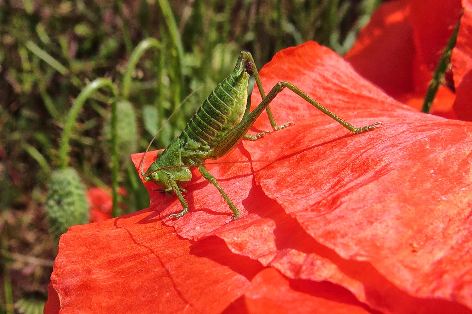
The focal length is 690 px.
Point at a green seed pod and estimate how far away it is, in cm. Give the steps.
Location: (66, 202)
Endpoints: (57, 241), (69, 167)
Apparent size = √((69 − 57)² + (241 − 167)²) = 75 px
True size ≈ 1.8 cm
Depth = focal length × true size ÷ apparent size = 690 × 1.8 ÷ 75 = 16.6 cm
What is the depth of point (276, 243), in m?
0.111
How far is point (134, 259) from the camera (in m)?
0.119
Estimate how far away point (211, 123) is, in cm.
15.3
